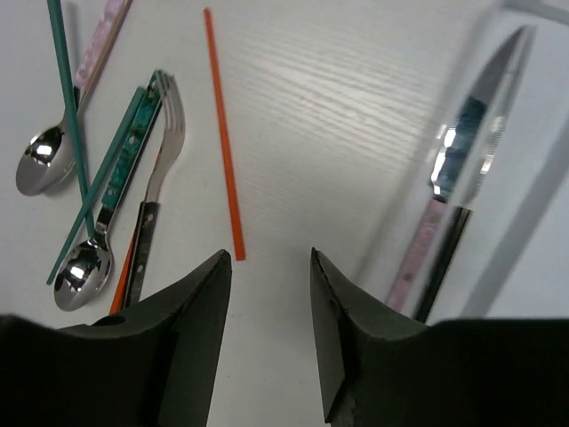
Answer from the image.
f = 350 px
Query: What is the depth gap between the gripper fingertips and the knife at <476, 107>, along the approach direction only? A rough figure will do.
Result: approximately 12 cm
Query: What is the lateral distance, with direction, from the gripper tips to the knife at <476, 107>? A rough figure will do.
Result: right: 13 cm
